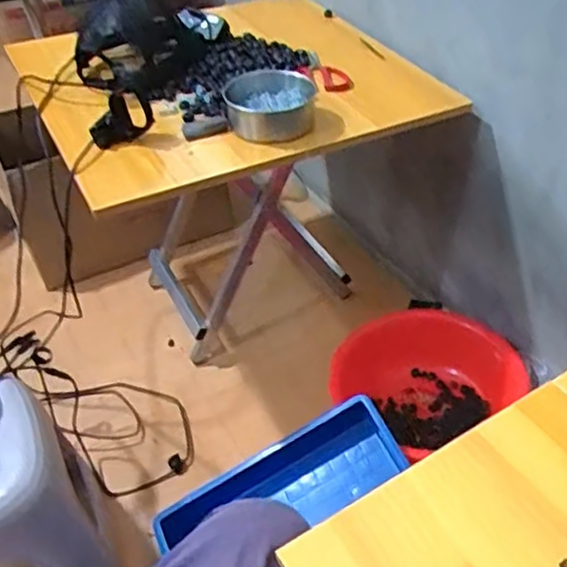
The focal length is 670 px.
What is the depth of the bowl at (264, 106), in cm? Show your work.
Opposite edges: (222, 97), (315, 97)
Actual size ≈ 13.5 cm
Size in the image = 315 − 222 = 93 px
Distance = focal length × actual size / size in the image = 670 × 13.5 / 93 = 97.3 cm
